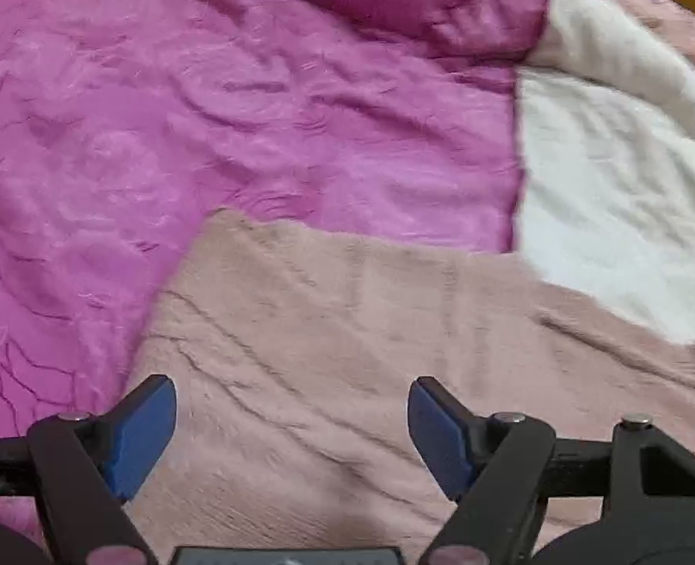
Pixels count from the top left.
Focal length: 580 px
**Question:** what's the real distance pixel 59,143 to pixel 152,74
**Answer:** Approximately 10.5 cm.

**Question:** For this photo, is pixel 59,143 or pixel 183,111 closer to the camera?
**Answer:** Going with pixel 59,143.

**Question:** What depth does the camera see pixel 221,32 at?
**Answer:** 39.6 cm or so.

